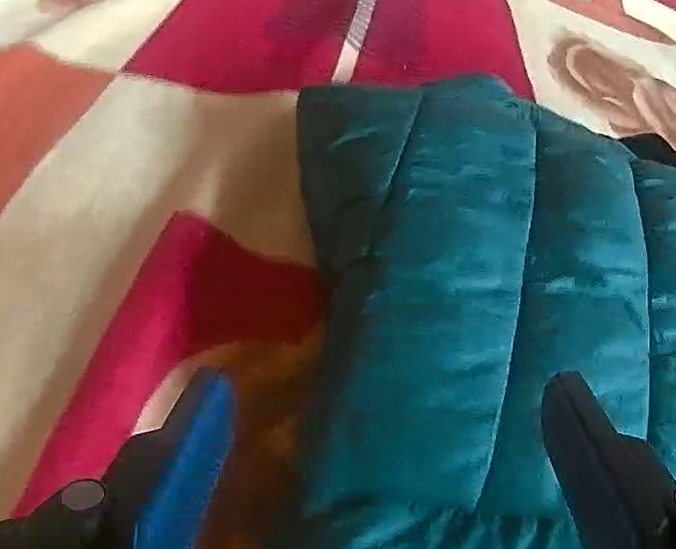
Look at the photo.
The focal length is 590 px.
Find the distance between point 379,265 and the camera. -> The camera is 18.3 centimetres from point 379,265.
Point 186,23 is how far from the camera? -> Point 186,23 sits about 35.8 centimetres away.
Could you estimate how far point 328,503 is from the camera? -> I'd estimate 15.4 centimetres.
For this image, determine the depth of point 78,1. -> Point 78,1 sits about 36.1 centimetres away.
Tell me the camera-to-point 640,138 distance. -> Somewhere near 31.5 centimetres.
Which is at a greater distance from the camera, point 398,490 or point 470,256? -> point 470,256
